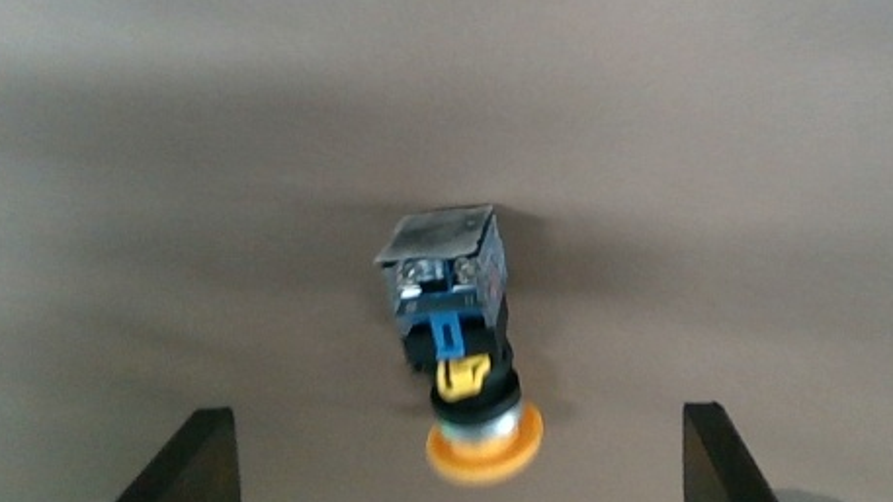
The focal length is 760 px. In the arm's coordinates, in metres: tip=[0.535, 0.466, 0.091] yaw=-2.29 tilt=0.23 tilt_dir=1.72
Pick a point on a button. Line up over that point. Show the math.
Button: pixel (460, 342)
Where the gripper would land: (518, 237)
Offset right in the image: about -0.011 m
Offset up in the image: about -0.013 m
Image right, in the arm's axes = (cos(yaw), sin(yaw)) = (cos(-2.29), sin(-2.29)) = (-0.659, -0.752)
Image up, in the arm's axes = (-sin(yaw), cos(yaw)) = (0.752, -0.659)
Move = offset right * image right + offset up * image up = -0.011 * (-0.659, -0.752) + (-0.013) * (0.752, -0.659) = (-0.003, 0.017) m
Target = tip + move = (0.535, 0.466) + (-0.003, 0.017) = (0.532, 0.483) m
Length of the move = sqrt((-0.003)^2 + 0.017^2) = 0.017 m
Already lined up (within 0.02 m)? 0.017 < 0.02, so yes
